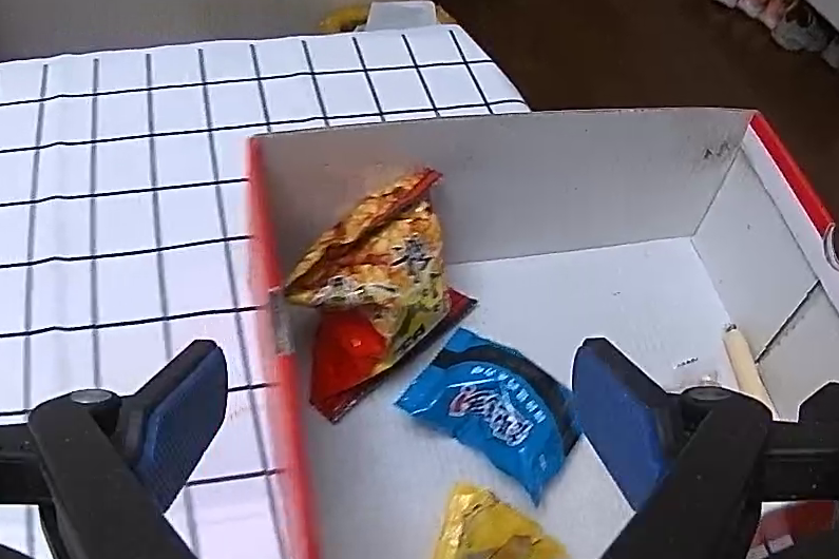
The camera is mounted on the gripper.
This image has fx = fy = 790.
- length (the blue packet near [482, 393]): 0.072 metres
